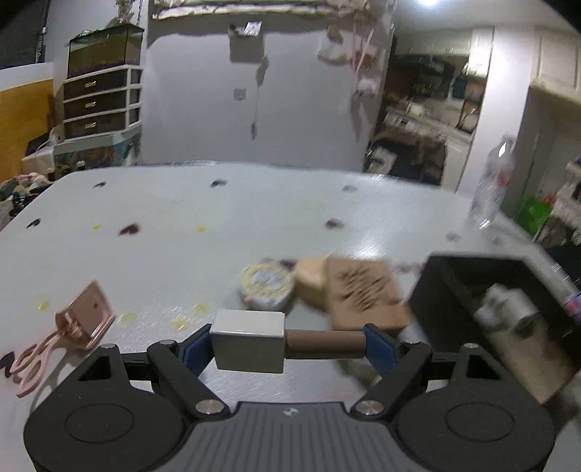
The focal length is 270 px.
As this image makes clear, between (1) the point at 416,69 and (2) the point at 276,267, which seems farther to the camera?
(1) the point at 416,69

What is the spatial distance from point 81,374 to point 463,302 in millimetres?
234

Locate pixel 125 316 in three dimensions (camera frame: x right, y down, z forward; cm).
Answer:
(-14.7, 4.6, 20.8)

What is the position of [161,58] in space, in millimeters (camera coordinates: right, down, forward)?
(-560, -901, 828)

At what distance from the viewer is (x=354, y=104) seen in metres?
1.089

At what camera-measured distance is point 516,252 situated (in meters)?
0.434

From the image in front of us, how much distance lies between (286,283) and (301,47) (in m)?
1.158

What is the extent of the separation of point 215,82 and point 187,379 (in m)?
1.248

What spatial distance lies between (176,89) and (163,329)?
117.8 centimetres

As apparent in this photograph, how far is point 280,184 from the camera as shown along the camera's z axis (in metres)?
0.482

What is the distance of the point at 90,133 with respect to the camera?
773 mm

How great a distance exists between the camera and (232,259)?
0.960ft

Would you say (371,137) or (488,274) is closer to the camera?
(488,274)

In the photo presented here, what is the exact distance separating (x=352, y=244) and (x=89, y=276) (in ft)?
1.065

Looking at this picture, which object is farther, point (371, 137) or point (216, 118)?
point (371, 137)

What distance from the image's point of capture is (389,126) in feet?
3.633

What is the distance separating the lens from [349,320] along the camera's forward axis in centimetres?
19.2

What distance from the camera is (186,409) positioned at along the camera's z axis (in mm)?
60

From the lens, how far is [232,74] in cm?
94.7

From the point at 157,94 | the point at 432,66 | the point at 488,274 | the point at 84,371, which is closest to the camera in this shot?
the point at 84,371

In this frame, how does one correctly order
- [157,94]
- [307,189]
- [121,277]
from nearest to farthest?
[121,277] < [307,189] < [157,94]

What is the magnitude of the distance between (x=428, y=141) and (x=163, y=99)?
4.198 feet

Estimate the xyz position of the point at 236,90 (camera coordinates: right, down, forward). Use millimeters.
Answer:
(-233, -766, 997)
